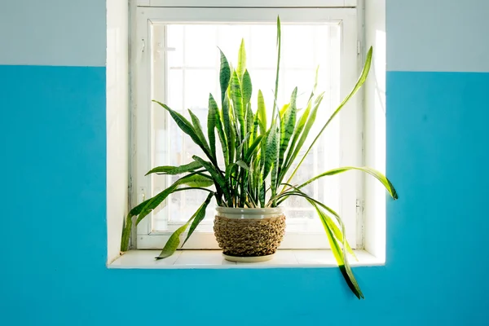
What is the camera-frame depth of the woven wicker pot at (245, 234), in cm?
166.9
